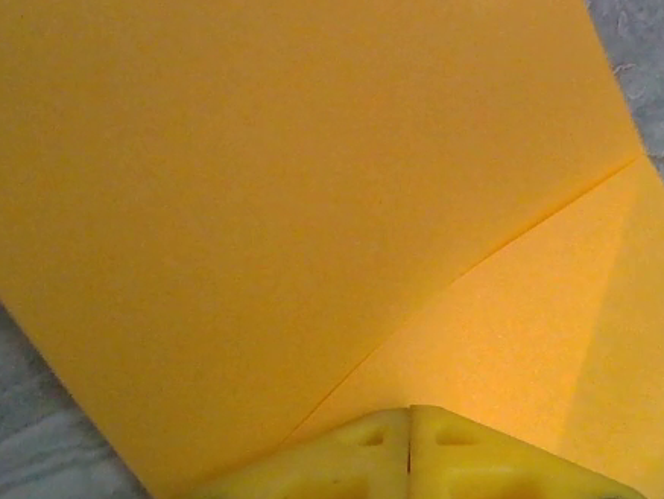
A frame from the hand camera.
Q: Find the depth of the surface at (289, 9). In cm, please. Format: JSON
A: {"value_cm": 7.3}
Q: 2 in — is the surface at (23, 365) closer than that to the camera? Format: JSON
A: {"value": false}
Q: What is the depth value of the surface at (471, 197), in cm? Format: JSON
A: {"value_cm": 9.5}
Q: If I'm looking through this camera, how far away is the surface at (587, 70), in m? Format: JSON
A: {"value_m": 0.106}
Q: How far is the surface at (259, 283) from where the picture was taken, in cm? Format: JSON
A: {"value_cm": 7.7}
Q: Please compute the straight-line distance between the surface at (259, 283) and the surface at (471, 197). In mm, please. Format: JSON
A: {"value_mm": 39}
